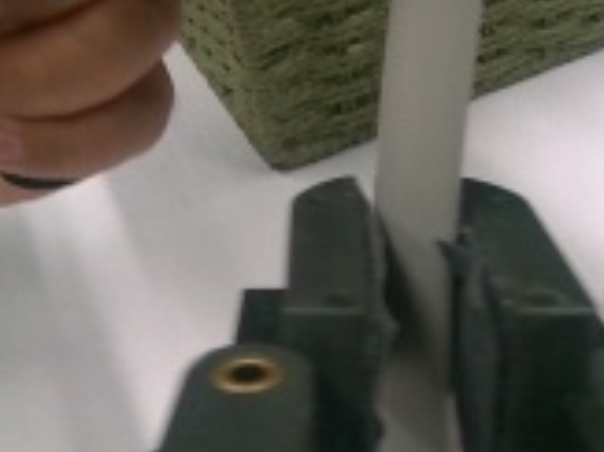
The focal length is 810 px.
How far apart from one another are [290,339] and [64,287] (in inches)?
8.36

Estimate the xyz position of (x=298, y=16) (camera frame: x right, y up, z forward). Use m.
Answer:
(-0.001, 0.070, 0.268)

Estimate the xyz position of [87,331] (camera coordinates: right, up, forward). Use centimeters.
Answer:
(-6.6, -3.3, 25.5)

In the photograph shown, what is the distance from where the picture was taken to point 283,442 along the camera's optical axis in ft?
0.20

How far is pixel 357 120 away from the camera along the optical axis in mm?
297

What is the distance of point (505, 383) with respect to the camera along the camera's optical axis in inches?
2.90

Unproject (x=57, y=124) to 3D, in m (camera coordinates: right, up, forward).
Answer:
(-0.049, 0.020, 0.162)

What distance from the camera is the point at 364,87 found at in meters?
0.29

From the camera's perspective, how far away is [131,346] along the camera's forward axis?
0.25m

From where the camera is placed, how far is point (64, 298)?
0.880 ft

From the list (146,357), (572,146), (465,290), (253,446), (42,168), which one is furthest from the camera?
(572,146)

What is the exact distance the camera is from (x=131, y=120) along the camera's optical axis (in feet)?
0.54

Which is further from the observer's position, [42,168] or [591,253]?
[591,253]

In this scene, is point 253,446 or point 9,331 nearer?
point 253,446

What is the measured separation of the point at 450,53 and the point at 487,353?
0.03 meters

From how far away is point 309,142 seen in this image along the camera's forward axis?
29.6 centimetres

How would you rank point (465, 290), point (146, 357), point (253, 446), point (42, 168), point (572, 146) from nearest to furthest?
point (253, 446) < point (465, 290) < point (42, 168) < point (146, 357) < point (572, 146)

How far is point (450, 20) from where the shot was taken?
85mm

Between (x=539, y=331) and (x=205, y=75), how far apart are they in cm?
29.6

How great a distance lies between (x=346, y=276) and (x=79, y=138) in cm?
9.9

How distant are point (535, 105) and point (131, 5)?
7.67 inches

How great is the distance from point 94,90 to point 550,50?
0.707 ft
